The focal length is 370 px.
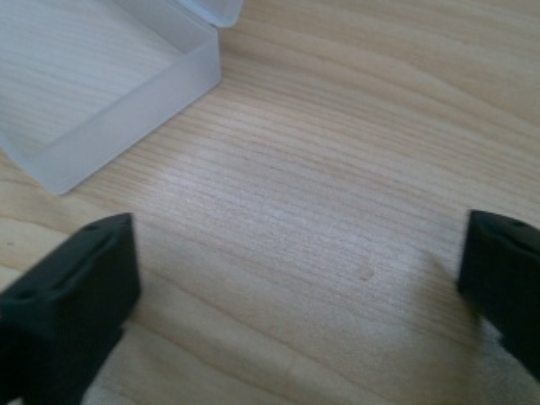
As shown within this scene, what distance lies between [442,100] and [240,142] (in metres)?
0.07

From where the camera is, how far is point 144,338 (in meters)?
0.09

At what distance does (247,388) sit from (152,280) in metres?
0.04

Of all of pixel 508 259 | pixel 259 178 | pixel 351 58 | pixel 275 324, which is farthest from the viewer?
pixel 351 58

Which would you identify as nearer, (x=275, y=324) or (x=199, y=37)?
(x=275, y=324)

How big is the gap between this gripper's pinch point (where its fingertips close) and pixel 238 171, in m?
0.03

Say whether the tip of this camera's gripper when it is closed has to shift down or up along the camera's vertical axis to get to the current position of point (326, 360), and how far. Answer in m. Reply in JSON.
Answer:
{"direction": "down", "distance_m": 0.033}

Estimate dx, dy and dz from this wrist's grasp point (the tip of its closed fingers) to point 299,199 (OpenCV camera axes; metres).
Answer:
(0.001, -0.007, 0.000)

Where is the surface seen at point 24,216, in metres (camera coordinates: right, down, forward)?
(-0.074, 0.004, 0.109)

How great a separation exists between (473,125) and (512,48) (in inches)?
1.86

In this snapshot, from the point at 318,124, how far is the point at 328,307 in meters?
0.06

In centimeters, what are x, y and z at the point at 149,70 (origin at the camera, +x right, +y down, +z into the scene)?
(-4.6, -5.0, 13.8)

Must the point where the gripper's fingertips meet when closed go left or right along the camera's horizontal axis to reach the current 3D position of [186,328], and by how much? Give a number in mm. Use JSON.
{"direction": "left", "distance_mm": 30}

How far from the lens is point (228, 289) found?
0.10 m

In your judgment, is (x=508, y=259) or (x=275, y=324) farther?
(x=275, y=324)

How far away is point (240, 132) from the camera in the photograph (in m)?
0.12

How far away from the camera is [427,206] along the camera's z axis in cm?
11.2

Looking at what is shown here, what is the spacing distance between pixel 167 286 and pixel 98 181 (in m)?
0.04

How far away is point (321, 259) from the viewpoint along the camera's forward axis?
10.4cm

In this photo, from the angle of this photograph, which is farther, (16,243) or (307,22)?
(307,22)

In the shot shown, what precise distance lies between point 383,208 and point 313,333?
4.3 cm

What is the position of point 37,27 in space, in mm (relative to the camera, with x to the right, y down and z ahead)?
(-95, -72, 149)

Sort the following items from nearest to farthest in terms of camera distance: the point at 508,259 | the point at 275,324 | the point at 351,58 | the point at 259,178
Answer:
the point at 508,259
the point at 275,324
the point at 259,178
the point at 351,58

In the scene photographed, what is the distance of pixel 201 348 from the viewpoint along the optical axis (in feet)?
0.30

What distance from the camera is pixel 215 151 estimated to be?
0.12m

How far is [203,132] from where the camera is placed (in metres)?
0.12

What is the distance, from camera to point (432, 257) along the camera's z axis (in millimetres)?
104
